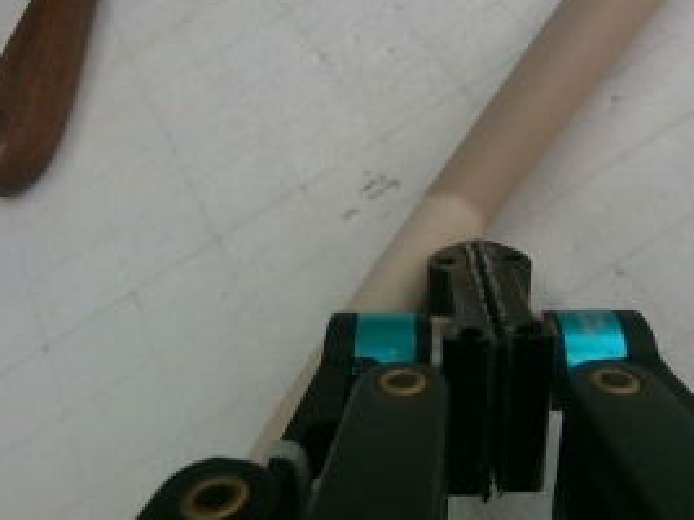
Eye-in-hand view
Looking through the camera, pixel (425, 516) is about 47 millimeters away.
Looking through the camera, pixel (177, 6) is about 185 millimeters away.
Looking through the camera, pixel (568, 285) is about 110 millimeters away.
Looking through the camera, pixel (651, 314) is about 103 millimeters away.
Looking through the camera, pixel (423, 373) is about 67 millimeters away.
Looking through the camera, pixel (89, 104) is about 176 millimeters away.
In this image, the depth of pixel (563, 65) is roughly 94 millimeters.
